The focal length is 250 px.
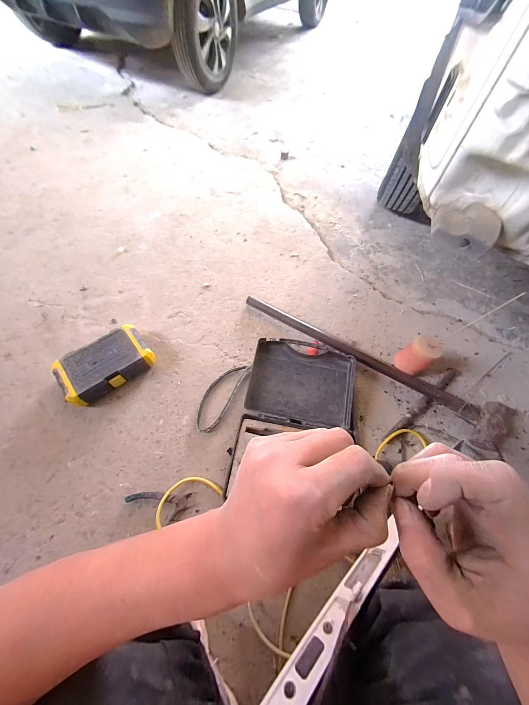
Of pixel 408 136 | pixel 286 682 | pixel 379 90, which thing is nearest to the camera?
pixel 286 682

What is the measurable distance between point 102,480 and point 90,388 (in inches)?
9.44

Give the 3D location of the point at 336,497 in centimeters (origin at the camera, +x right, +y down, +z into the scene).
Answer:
(3.7, 7.5, 13.0)

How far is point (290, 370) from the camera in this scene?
2.486 ft

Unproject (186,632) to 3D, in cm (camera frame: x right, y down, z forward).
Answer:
(-8.8, 31.6, 28.3)

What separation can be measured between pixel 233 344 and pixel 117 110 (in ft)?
6.40

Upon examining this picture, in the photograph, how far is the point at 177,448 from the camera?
66.9 cm

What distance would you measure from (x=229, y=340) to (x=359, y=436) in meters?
0.49

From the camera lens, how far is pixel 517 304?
3.306 ft

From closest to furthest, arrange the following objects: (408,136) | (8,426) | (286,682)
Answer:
(286,682)
(8,426)
(408,136)

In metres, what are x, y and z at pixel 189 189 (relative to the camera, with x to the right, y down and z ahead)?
(-0.376, -0.820, 1.267)

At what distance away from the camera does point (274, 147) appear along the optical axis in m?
1.52

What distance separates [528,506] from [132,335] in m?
0.83

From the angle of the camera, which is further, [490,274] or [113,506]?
[490,274]

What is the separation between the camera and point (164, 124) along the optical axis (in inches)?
62.66

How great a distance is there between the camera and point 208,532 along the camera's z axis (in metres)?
0.17

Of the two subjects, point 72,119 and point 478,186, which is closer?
point 478,186

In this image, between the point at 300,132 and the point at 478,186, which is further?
the point at 300,132

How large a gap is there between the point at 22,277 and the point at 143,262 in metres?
0.44

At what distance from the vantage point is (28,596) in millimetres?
168

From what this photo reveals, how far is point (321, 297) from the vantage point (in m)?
0.98

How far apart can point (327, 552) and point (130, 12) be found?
8.021 ft

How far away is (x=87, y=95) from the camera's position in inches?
66.57
